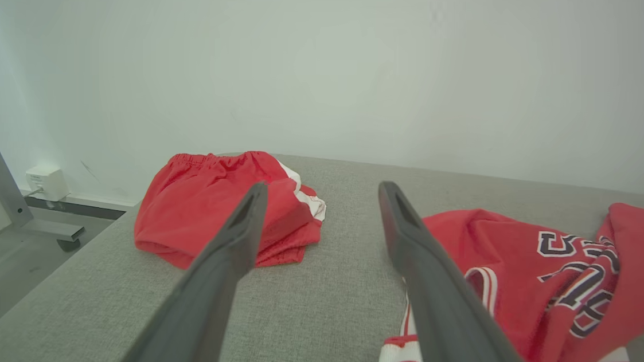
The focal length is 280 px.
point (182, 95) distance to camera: 63.1 centimetres
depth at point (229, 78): 60.3 centimetres
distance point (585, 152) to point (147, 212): 81.3 centimetres
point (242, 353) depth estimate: 19.5 centimetres
